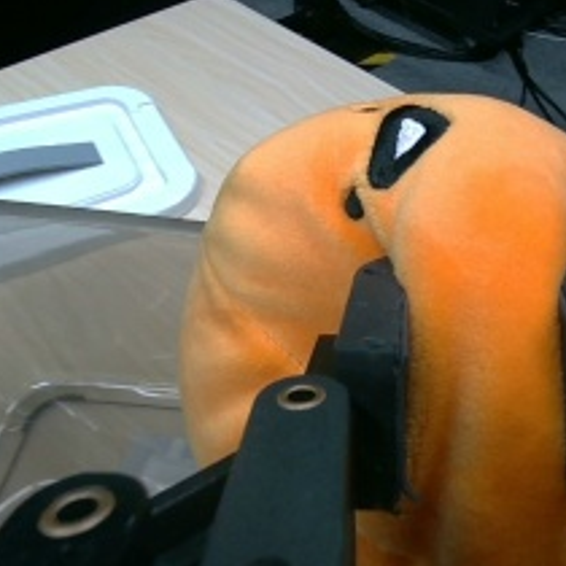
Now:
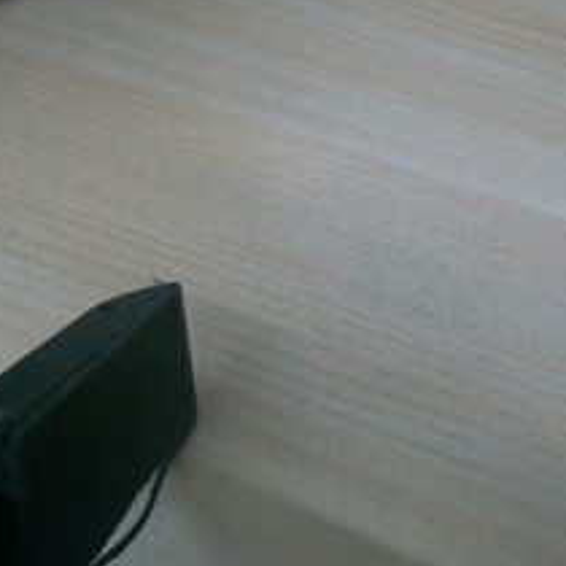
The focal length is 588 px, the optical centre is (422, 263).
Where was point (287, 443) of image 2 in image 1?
out of view
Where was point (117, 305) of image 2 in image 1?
on the gripper
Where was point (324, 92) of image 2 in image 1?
out of view
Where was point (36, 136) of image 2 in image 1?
out of view
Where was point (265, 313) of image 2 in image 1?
out of view
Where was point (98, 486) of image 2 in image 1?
on the gripper
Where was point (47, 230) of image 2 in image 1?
out of view
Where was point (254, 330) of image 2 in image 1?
out of view
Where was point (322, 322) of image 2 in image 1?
out of view
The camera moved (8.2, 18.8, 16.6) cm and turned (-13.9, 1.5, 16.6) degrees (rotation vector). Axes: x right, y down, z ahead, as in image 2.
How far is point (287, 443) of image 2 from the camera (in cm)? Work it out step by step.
Match in image 1: out of view, so can't triangulate
Estimated depth ≈ 9.8 cm
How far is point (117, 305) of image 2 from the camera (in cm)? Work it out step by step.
Match in image 1: it moves with the camera, so can't triangulate
Estimated depth ≈ 7.6 cm
